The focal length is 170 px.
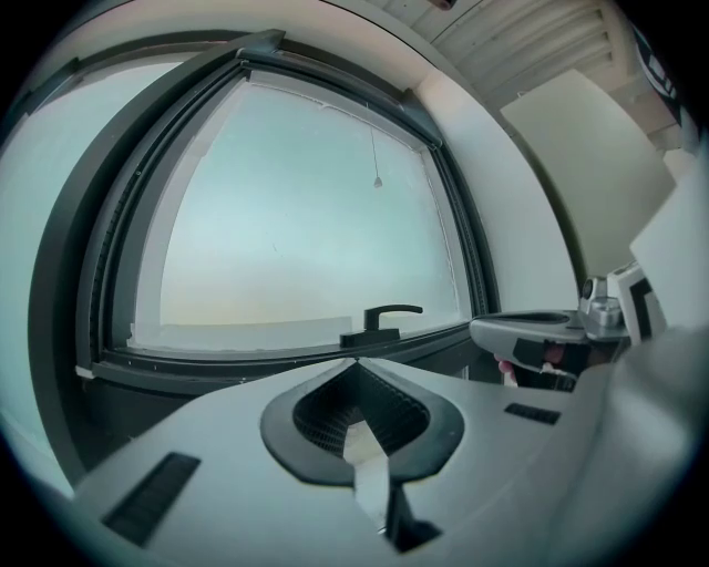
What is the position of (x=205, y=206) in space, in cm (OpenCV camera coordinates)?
(-24.9, -12.4, 21.0)

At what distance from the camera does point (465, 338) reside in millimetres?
364

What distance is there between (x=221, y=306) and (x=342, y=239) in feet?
0.798

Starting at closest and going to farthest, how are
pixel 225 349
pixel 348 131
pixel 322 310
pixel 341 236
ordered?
pixel 225 349 → pixel 322 310 → pixel 341 236 → pixel 348 131

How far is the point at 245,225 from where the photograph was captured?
0.793 feet

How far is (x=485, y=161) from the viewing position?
0.461m

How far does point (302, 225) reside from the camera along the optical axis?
29.4 cm

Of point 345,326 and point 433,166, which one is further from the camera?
point 433,166

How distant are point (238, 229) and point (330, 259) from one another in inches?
6.58

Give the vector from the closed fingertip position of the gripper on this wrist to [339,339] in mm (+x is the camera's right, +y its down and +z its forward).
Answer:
(-34, 49, 169)

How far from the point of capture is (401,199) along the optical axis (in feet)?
1.530

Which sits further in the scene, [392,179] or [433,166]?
[433,166]

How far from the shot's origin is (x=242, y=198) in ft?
0.804

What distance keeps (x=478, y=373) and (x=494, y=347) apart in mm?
539

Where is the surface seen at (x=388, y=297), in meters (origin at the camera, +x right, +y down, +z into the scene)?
(0.072, 0.036, 0.355)

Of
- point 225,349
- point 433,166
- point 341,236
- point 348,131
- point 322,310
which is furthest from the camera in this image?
point 433,166

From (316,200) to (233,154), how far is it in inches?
8.07

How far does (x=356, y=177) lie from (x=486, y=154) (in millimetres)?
555

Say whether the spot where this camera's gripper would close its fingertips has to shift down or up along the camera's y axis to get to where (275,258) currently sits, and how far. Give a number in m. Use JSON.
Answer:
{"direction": "up", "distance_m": 0.089}

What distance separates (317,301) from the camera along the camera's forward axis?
0.277 m

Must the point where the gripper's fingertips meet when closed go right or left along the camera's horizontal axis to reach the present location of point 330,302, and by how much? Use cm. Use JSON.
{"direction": "left", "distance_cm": 5.0}

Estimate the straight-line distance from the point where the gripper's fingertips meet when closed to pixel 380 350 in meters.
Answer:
0.151

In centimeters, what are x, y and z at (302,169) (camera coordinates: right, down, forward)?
(-11.4, -24.4, 32.0)

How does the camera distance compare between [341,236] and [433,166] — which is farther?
[433,166]

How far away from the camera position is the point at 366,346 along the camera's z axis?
25.5 centimetres

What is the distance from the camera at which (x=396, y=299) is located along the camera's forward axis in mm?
366

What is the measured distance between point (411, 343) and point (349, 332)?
0.114 m
